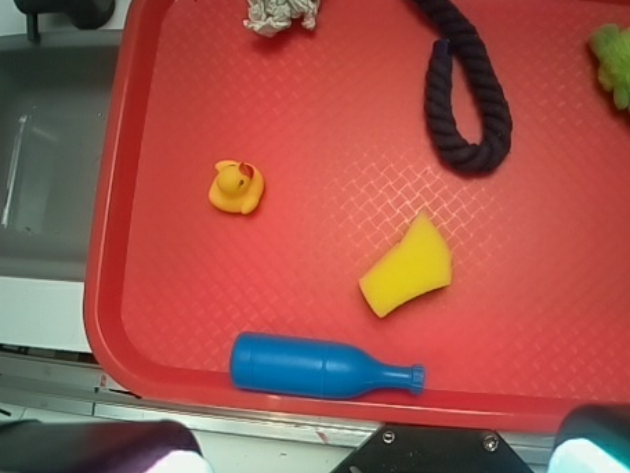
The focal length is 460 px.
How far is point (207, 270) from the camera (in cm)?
28.9
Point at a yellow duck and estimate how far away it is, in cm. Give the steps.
Location: (239, 184)
Edges: (231, 211), (243, 162)
Size in pixels = sqrt((243 - 231)^2 + (211 - 162)^2) = 50 px
Real size: about 3.2 cm
Depth = focal length * real size / size in pixels = 460 * 3.2 / 50 = 29.4 cm
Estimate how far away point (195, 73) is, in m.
0.304
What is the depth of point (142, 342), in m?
0.287
